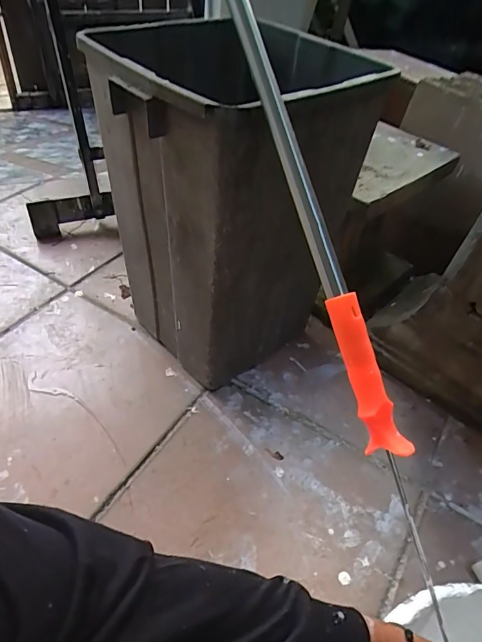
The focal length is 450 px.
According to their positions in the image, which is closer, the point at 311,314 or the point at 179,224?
the point at 179,224

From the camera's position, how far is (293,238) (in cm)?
66.9

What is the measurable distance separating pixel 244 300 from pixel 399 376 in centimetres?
35.7

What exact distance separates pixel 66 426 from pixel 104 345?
0.19 meters

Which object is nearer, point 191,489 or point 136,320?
point 191,489

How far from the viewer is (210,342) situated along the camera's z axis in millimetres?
730

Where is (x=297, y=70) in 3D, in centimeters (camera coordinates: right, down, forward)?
(8.2, -36.3, 64.8)

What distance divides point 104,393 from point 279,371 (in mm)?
324

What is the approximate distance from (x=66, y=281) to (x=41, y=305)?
9.5cm

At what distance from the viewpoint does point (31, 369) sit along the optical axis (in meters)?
0.82

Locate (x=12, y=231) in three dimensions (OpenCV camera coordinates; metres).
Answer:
(-0.556, -0.218, 1.091)

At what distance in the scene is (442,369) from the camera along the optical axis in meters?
0.83

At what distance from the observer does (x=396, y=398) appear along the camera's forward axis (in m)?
0.83

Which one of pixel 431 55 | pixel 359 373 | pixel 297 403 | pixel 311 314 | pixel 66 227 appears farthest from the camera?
pixel 431 55

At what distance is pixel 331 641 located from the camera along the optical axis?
0.32 m

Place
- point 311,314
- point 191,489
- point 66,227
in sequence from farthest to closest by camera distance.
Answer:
point 66,227 > point 311,314 > point 191,489

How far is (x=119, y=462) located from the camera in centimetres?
71.0

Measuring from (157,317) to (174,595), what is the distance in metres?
0.61

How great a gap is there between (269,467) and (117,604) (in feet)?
1.63

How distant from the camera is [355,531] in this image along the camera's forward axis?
66.3 cm

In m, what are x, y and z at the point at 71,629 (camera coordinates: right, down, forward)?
(-0.083, 0.151, 0.219)

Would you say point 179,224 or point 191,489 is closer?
point 179,224

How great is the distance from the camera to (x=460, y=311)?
82.3 centimetres
